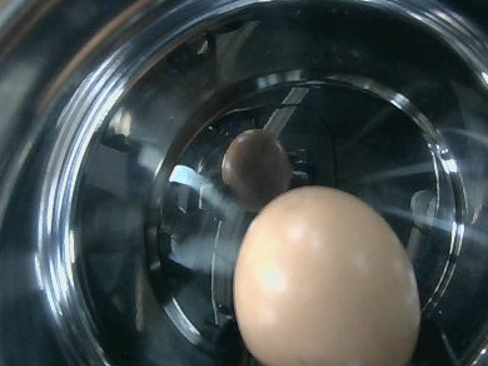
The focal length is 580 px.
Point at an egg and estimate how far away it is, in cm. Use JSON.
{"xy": [325, 296], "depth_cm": 13.4}
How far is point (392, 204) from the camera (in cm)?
25.6
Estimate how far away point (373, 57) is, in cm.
23.5
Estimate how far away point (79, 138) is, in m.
0.191
